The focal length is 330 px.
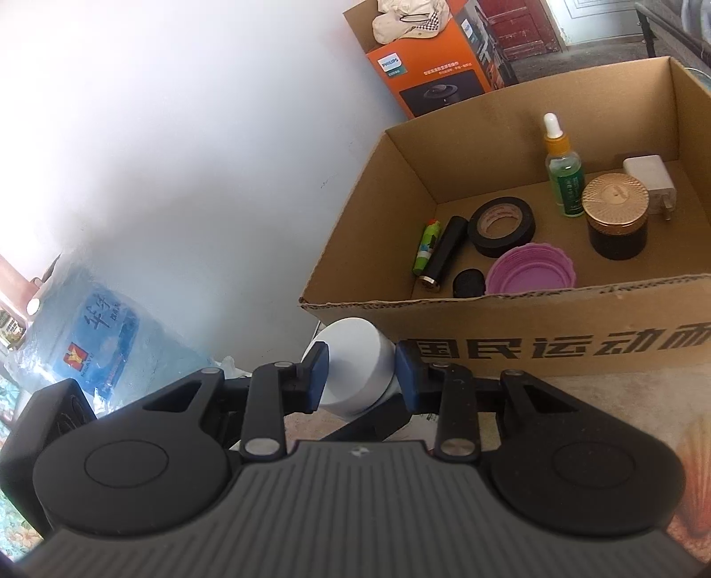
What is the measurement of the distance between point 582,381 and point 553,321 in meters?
0.088

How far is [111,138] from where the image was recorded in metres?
0.596

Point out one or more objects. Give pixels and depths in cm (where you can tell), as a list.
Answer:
- green dropper bottle [564,178]: 22.7 cm
- black tape roll [502,226]: 29.2 cm
- blue water jug [93,329]
- box [511,311]: 13.5 cm
- purple lid [531,269]: 24.1 cm
- white charger [651,178]

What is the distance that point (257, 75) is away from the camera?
2.972 ft

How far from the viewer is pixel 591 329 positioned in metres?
0.126

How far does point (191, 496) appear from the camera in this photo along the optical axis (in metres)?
0.041

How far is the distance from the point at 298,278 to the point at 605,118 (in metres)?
0.924

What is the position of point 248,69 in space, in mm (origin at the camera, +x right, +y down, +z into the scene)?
(-363, -657, 881)

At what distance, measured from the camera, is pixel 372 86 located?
4.322 feet

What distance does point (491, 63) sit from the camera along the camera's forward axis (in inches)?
42.53

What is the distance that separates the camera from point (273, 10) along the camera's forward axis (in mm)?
934

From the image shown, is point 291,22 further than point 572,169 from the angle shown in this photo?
Yes

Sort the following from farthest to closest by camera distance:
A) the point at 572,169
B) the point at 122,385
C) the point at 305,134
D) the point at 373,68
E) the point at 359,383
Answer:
1. the point at 373,68
2. the point at 305,134
3. the point at 122,385
4. the point at 572,169
5. the point at 359,383

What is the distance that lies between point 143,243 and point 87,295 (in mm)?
314

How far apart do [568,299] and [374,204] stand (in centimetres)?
21.0

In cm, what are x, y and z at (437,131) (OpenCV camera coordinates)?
(7.5, -14.0, 30.4)

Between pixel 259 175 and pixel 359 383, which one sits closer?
pixel 359 383

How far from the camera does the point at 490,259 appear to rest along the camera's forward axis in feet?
0.955
